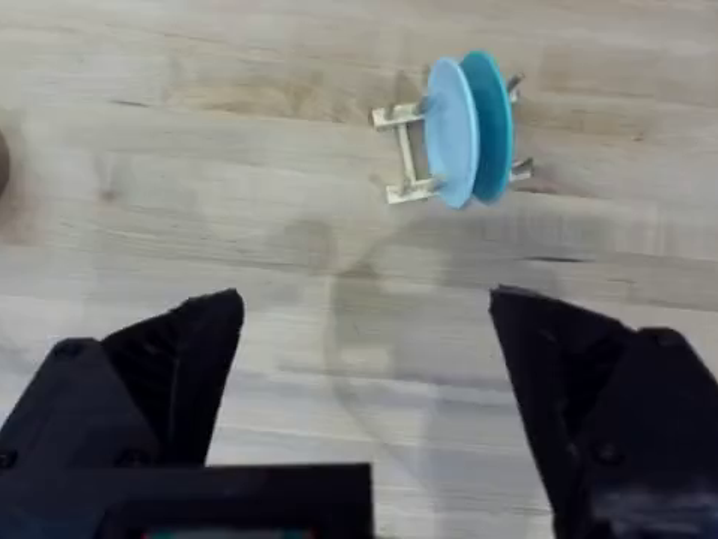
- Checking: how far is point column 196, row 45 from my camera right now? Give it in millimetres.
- 488 millimetres
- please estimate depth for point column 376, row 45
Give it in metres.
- 0.49 metres
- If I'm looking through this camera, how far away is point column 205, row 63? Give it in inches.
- 19 inches
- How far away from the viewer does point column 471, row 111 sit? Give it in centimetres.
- 37 centimetres
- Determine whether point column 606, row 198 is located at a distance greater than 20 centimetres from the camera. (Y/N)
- Y
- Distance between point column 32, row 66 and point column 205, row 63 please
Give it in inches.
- 6 inches
